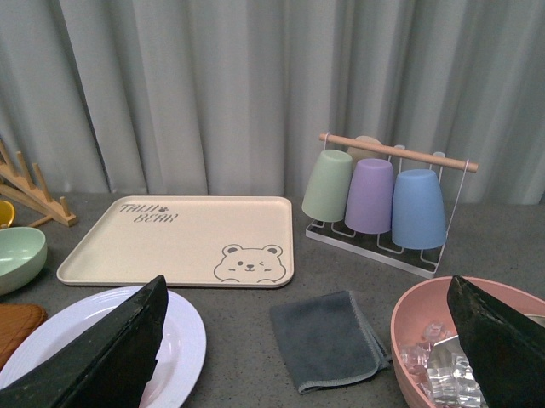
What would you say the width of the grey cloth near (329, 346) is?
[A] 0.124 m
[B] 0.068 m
[A] 0.124 m
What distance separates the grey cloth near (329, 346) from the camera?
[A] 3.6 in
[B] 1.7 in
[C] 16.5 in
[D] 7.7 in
[C] 16.5 in
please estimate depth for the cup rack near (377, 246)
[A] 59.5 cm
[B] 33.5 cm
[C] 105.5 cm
[A] 59.5 cm
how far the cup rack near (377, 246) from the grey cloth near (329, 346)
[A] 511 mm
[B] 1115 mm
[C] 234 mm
[C] 234 mm
